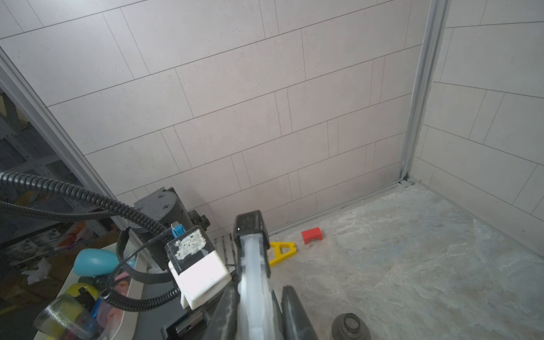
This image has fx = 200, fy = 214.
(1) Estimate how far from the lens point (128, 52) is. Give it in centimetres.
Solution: approx. 44.8 cm
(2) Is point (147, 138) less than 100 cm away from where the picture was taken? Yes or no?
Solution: yes
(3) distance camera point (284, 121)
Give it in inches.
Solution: approx. 24.8 in
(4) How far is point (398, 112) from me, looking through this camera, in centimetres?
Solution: approx. 72.9 cm
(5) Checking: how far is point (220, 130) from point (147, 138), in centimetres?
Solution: approx. 19.7 cm
